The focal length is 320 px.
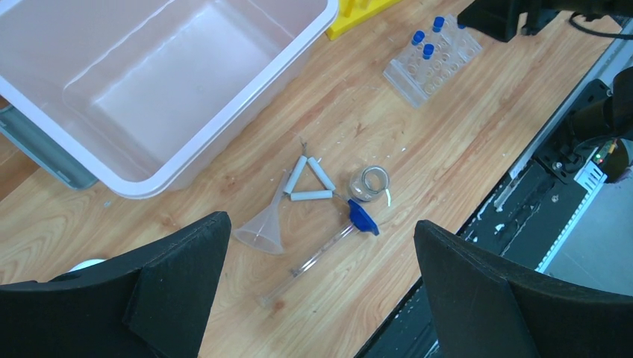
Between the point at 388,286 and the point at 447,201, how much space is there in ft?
0.49

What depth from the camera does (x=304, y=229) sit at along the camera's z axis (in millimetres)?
427

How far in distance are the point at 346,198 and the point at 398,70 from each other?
196 mm

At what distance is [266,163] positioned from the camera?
0.43 m

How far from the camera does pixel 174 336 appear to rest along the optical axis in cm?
9.7

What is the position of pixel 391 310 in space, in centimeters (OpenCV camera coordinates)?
(9.2, 17.0, 42.6)

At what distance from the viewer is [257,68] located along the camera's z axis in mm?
452

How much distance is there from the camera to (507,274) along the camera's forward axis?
3.27 inches

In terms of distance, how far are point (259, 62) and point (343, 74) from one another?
0.12 m

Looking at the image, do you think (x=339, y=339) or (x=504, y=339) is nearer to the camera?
(x=504, y=339)

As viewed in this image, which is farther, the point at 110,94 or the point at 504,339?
the point at 110,94

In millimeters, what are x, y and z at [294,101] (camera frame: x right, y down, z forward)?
(-39, -114, 457)

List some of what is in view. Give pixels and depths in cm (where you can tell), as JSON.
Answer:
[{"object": "clear funnel", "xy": [261, 231]}, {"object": "smooth pink bin", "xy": [246, 96], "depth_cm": 29.4}]

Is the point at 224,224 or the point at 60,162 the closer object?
the point at 224,224

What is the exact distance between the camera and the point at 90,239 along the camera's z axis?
0.39 meters

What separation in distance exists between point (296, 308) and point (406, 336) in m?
0.15

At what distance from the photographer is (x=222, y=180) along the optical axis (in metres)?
0.42

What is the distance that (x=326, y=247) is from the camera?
16.71 inches
